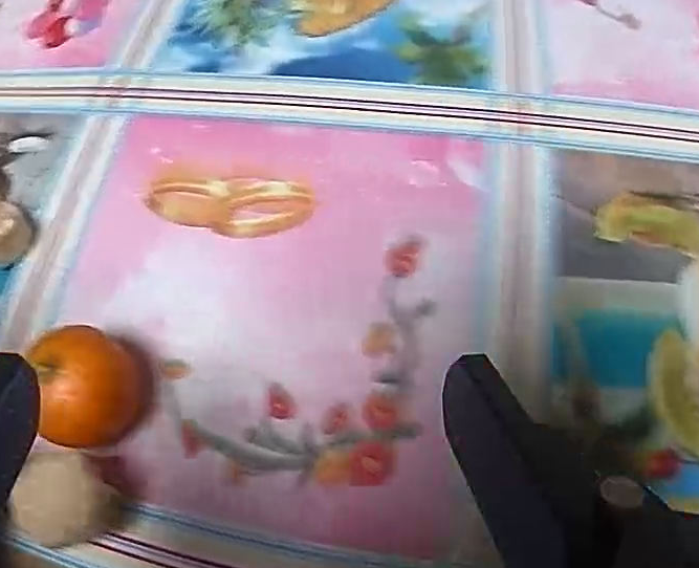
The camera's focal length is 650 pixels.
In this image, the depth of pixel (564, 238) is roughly 18.3 centimeters.
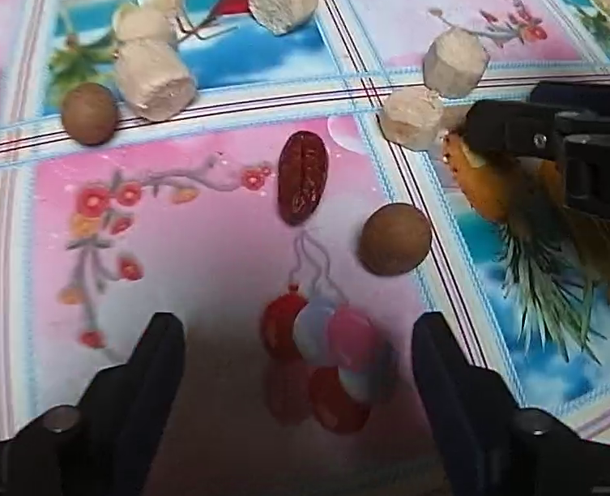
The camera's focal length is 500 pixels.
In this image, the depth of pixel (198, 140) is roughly 17.4 centimeters.
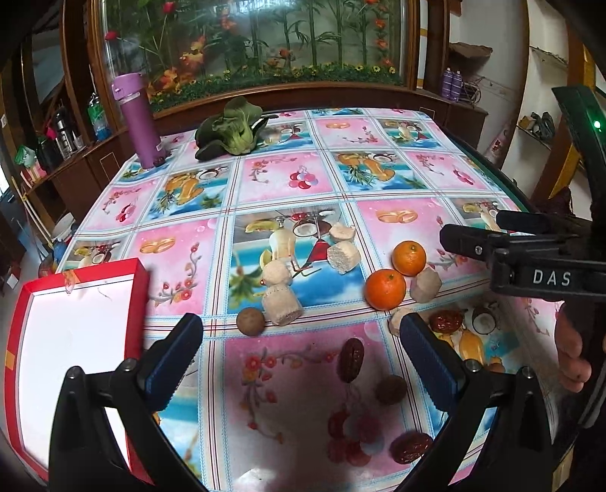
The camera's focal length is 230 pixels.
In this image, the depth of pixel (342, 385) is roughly 14.3 centimeters.
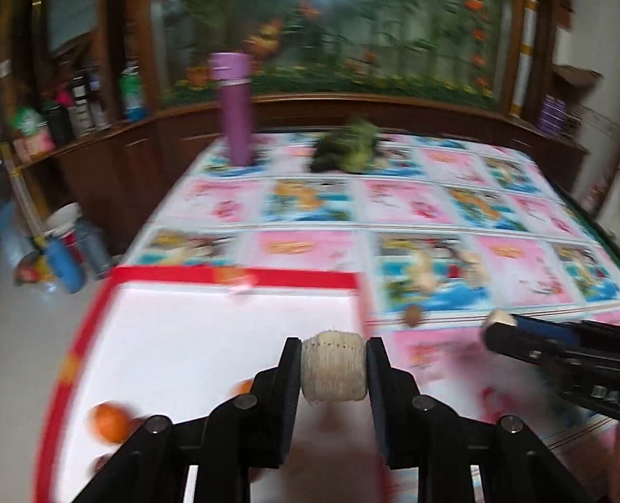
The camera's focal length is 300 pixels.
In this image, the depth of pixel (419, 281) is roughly 29.9 centimeters.
